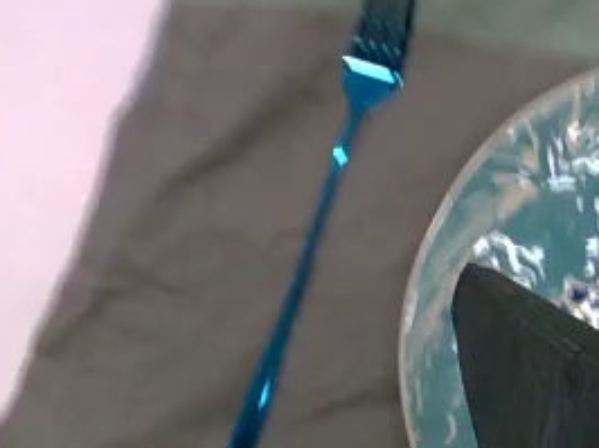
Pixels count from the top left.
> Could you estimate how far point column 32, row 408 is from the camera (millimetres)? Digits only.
405
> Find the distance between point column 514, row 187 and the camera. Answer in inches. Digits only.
12.8
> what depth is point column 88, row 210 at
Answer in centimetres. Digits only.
42.0
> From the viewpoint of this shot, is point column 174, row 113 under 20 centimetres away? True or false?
false
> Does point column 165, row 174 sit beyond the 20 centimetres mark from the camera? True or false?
true
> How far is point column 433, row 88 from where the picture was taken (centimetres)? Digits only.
34.6
